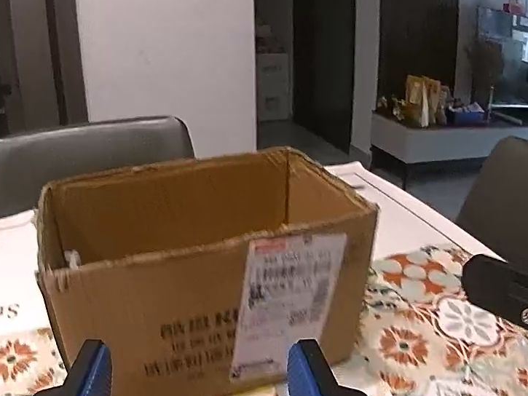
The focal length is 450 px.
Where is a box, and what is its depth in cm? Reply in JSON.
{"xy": [210, 265], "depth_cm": 27.3}
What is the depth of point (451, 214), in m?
2.068
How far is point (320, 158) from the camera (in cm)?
291.2
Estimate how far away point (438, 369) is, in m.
0.349
